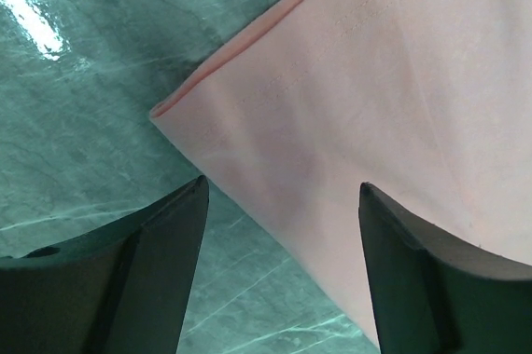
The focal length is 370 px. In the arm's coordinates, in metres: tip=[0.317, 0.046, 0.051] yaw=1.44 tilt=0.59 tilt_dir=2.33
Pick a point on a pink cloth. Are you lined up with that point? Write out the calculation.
Pink cloth: at (424, 71)
Spot straight below the gripper: (255, 149)
Gap right in the picture: about 0.095 m
Gap up in the picture: about 0.033 m
Picture right, in the arm's axes = (cos(yaw), sin(yaw)) = (cos(1.44), sin(1.44)) = (0.130, 0.991)
Picture up, in the arm's axes = (-sin(yaw), cos(yaw)) = (-0.991, 0.130)
Move = gap right * picture right + gap up * picture up = 0.095 * (0.130, 0.991) + 0.033 * (-0.991, 0.130) = (-0.020, 0.098) m
Goal = tip + move = (0.317, 0.046) + (-0.020, 0.098) = (0.297, 0.144) m
Distance to move = sqrt((-0.020)^2 + 0.098^2) = 0.100 m
Lined up (within 0.02 m)? 0.100 >= 0.02, so no
